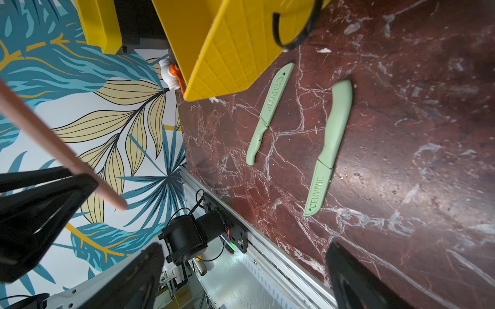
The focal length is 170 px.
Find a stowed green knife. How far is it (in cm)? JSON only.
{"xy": [281, 78], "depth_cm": 22.5}
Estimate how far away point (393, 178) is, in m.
0.163
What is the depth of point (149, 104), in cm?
58.1
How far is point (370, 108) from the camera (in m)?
0.163
